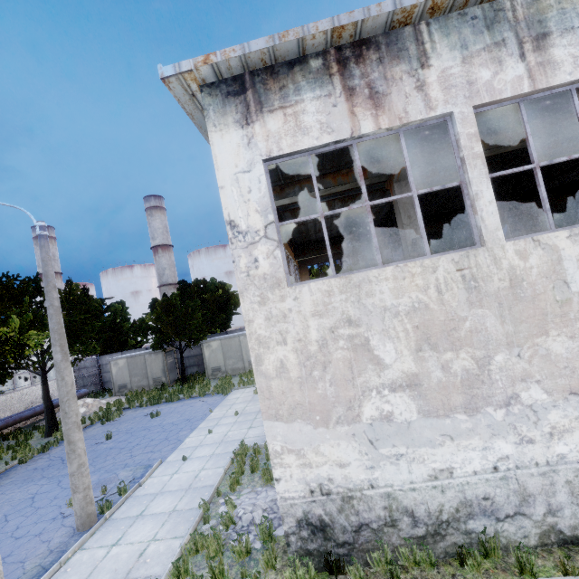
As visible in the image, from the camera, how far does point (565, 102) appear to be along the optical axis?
10.0 metres

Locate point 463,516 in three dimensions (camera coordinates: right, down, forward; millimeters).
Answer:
(3135, 4079, 5211)

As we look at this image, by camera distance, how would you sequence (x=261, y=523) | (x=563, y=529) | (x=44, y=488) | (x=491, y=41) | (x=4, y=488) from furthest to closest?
(x=4, y=488) > (x=44, y=488) > (x=261, y=523) > (x=491, y=41) > (x=563, y=529)

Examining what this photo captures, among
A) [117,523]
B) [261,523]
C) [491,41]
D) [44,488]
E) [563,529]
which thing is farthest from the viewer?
[44,488]

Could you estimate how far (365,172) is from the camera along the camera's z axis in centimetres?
849

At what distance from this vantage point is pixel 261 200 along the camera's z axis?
229 inches

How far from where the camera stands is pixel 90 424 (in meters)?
18.8

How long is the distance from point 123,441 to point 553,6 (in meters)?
20.5

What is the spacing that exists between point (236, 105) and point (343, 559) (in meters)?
9.00

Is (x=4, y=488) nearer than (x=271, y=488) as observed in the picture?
No

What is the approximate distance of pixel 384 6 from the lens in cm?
525

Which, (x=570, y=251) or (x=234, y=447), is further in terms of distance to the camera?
(x=234, y=447)

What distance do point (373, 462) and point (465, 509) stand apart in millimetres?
1770

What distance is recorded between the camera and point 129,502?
902 centimetres

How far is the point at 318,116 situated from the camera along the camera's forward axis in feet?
18.9

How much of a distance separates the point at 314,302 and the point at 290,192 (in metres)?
4.45

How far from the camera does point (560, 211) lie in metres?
22.1

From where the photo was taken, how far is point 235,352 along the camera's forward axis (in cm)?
2542

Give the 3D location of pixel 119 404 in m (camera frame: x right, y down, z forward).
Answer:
(-12.83, 8.72, 21.89)

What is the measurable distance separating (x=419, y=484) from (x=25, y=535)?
1111 centimetres

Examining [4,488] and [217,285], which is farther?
[217,285]

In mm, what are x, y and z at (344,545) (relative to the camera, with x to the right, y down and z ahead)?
(1024, 4800, 5418)

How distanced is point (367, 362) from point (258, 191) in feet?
13.1
